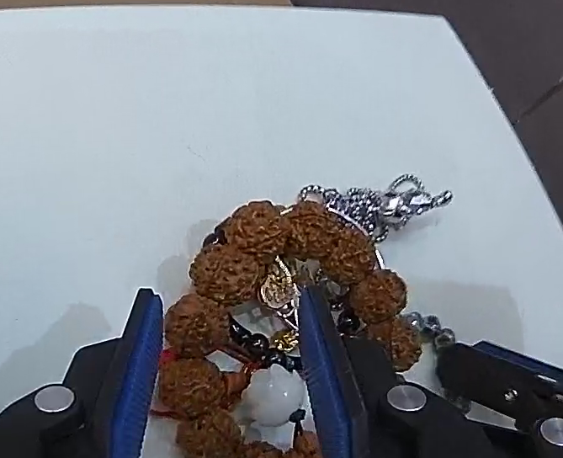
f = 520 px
Question: How much distance separates the camera from the gold charm at (x=278, y=284)? (Unit: mm) Answer in JSON.
Answer: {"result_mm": 158}

Question: What depth does the camera see the spot at pixel (x=71, y=397) at? (Unit: mm) Answer in JSON.
Answer: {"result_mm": 75}

Question: Depth order question: does the white table at (x=25, y=136) come after the spot at pixel (x=307, y=60) going away from the camera? Answer in JSON.
Answer: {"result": false}

Question: What distance is the spot at pixel (x=216, y=251) from the camera at? (Unit: mm) Answer in JSON.
Answer: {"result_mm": 152}

